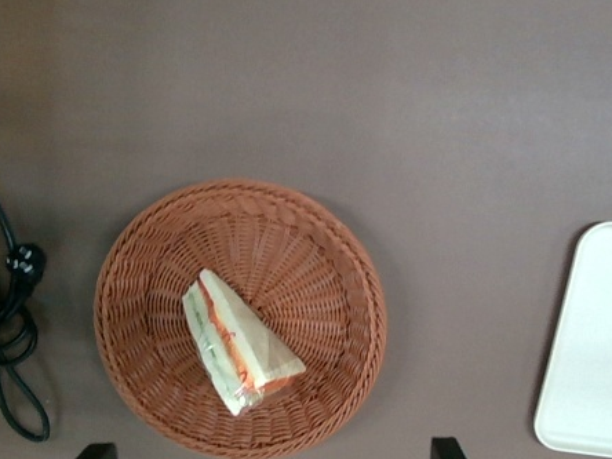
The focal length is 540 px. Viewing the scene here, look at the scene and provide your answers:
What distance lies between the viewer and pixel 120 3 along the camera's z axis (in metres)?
0.55

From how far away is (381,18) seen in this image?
1.757 feet

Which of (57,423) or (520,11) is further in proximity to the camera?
(57,423)

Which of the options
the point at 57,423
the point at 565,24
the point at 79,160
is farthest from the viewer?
the point at 57,423

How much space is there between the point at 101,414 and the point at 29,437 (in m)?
0.09

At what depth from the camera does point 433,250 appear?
22.15 inches

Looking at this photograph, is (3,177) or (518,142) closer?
(518,142)

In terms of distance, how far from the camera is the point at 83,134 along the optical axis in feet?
1.89

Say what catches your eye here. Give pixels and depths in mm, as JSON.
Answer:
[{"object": "sandwich", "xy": [237, 343], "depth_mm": 490}, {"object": "basket", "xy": [149, 262], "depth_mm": 563}]

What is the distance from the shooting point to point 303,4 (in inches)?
21.25

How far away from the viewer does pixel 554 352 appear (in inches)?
22.10

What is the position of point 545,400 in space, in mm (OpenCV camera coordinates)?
(269, 192, 569)

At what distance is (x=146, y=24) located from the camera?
55.5 cm

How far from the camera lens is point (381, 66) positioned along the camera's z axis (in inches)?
21.30

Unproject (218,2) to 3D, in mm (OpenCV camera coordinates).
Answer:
(-84, -221, 546)

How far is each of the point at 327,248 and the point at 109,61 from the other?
0.29 m

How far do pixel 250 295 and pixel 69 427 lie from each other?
0.28 metres

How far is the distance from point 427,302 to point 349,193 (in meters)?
0.15
